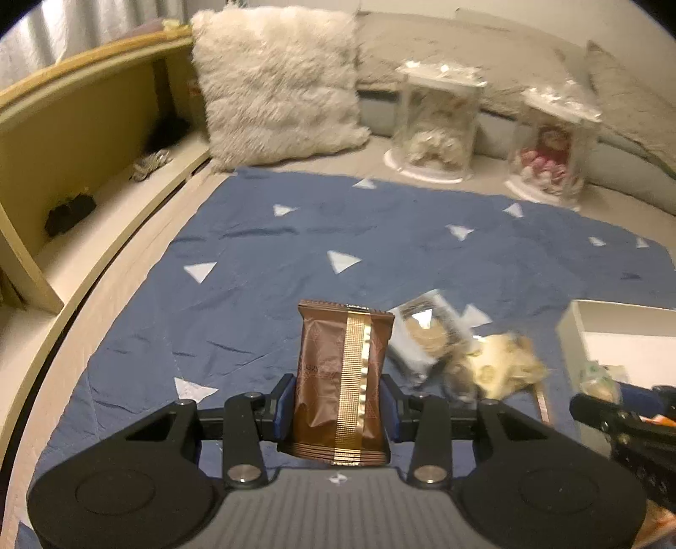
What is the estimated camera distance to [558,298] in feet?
1.115

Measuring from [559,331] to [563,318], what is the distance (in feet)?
0.059

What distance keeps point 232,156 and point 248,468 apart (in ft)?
1.980

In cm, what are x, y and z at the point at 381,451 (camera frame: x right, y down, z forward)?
(1.9, 6.3, 12.7)

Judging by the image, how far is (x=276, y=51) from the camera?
17.26 inches

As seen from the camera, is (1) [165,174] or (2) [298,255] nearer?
(2) [298,255]

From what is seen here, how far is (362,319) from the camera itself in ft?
0.498

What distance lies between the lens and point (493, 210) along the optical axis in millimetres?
468

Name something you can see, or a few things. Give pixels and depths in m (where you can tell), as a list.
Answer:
- fluffy cushion (278, 85): 0.476 m
- wooden shelf (85, 139)
- blue blanket (262, 270): 0.368 m

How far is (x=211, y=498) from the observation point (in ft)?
0.166

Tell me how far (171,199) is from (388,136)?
555 mm

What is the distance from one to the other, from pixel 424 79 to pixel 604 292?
0.472 meters

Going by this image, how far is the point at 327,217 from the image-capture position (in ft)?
1.449

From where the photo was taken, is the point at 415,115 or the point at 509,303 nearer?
the point at 509,303

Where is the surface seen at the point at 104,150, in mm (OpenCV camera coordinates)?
(-545, -367, 515)

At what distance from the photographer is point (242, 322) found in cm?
31.9

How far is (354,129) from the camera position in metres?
0.633
